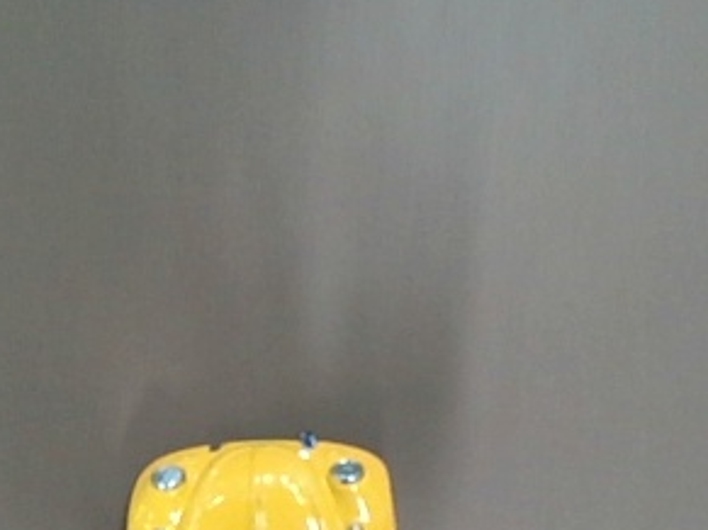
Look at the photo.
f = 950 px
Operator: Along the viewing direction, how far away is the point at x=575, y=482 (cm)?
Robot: 17.8cm, roughly.
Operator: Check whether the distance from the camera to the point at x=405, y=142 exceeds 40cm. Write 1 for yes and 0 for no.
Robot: 0
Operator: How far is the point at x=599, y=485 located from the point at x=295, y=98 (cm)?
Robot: roughly 9.3cm
